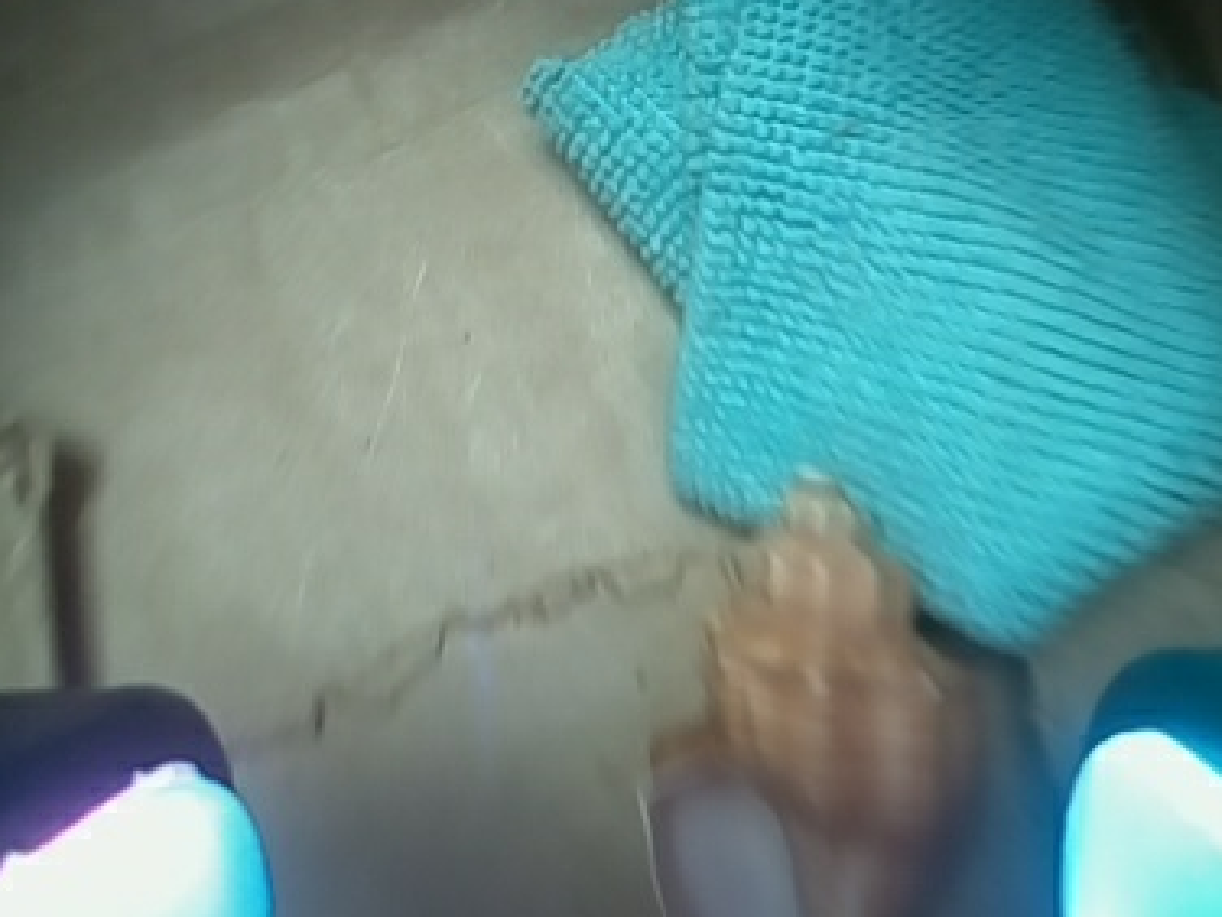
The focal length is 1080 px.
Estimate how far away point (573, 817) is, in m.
0.118
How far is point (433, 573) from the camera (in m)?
0.124
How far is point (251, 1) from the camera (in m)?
0.130
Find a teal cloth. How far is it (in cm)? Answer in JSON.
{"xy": [989, 304], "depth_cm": 10.4}
